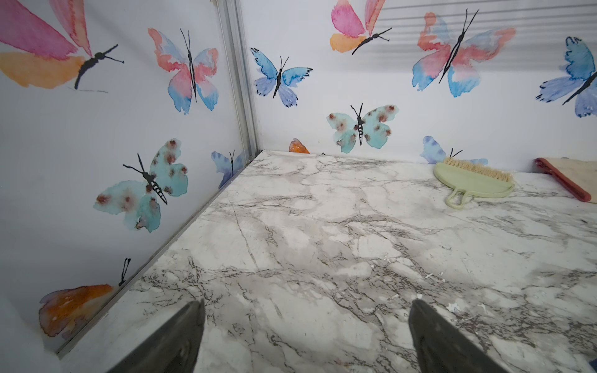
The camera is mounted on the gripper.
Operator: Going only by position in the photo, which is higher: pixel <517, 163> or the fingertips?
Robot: Pixel <517, 163> is higher in the photo.
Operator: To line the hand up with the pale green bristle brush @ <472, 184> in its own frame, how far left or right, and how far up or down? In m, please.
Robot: Go 0.299m right and 0.069m down.
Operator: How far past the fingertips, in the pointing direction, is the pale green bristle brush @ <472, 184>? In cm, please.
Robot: It's 26.6cm.
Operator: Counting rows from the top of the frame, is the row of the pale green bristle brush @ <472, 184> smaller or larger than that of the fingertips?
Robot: The row number is smaller for the pale green bristle brush @ <472, 184>.
